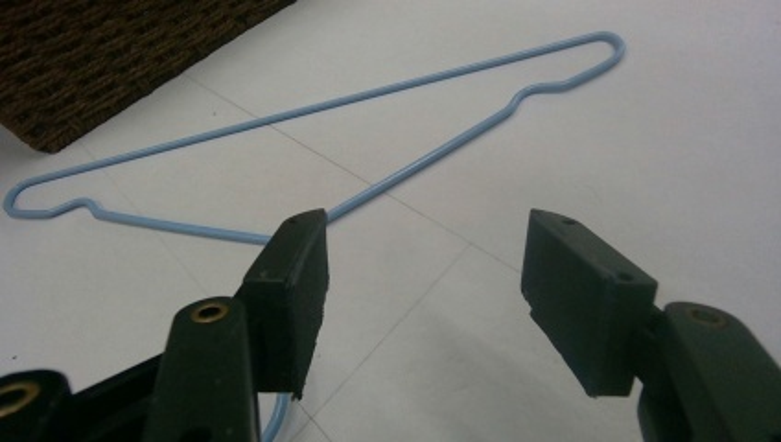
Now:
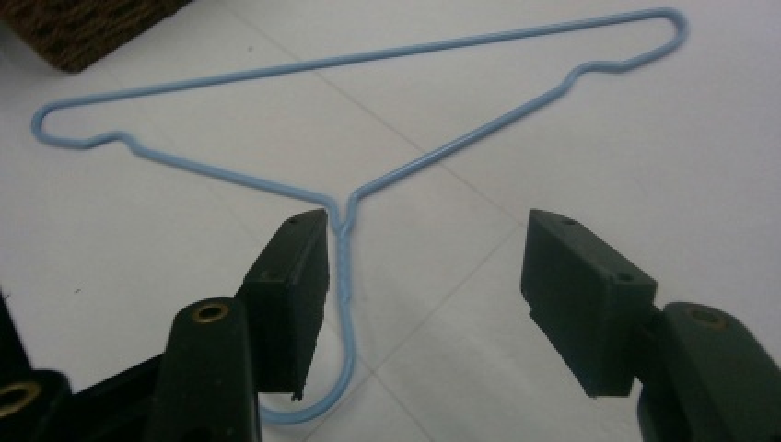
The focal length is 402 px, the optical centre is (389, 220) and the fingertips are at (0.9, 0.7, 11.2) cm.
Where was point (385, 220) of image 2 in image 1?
[338, 249]
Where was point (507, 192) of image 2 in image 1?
[455, 214]
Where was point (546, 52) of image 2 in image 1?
[490, 82]
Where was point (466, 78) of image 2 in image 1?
[413, 114]
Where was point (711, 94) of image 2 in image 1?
[656, 100]
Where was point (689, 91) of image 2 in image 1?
[634, 100]
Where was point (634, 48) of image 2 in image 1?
[575, 69]
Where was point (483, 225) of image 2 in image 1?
[432, 249]
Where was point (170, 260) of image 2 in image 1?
[114, 317]
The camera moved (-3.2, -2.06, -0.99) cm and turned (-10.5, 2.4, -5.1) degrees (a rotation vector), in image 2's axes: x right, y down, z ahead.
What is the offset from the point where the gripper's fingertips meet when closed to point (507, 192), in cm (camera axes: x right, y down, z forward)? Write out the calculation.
In image 1: (455, 214)
Lens distortion: small
With the camera's turn undone = (455, 214) rotated by (10.5, -2.4, 5.1) degrees = (442, 145)
Shift in x = 442 - 507 = -65 px
Pixels from centre = 442 - 389 = 53 px
Depth = (focal length × move right - pixels from centre × move ahead) / shift = (402 × (-3.2) - 53 × (-0.99)) / (-65) = (-1286.4 - (-52.47)) / (-65) = -1233.93 / (-65) = 19.0 cm
Right of the camera = (x - centre x) × depth / focal length = (507 - 389) × 19.0 / 402 = 5.6 cm
Down from the camera = (y - centre y) × depth / focal length = (192 - 220) × 19.0 / 402 = -1.3 cm
From the fingertips = (right, down, depth) - fingertips = (5.6, -1.3, 19.0) - (0.9, 0.7, 11.2) = (4.7, -2.0, 7.8) cm
Would closing now pinch that exact spot? no
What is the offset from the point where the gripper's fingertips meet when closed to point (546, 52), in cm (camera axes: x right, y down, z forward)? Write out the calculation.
In image 1: (490, 82)
Lens distortion: small
With the camera's turn undone = (490, 82) rotated by (10.5, -2.4, 5.1) degrees = (496, 5)
Shift in x = 496 - 546 = -50 px
Pixels from centre = 496 - 389 = 107 px
Depth = (focal length × move right - pixels from centre × move ahead) / shift = (402 × (-3.2) - 107 × (-0.99)) / (-50) = (-1286.4 - (-105.93)) / (-50) = -1180.47 / (-50) = 23.6 cm
Right of the camera ≈ 9.3 cm
Down from the camera ≈ -10.0 cm
From the fingertips = (right, down, depth) - fingertips = (9.3, -10.0, 23.6) - (0.9, 0.7, 11.2) = (8.4, -10.7, 12.4) cm
Would closing now pinch that exact spot? no
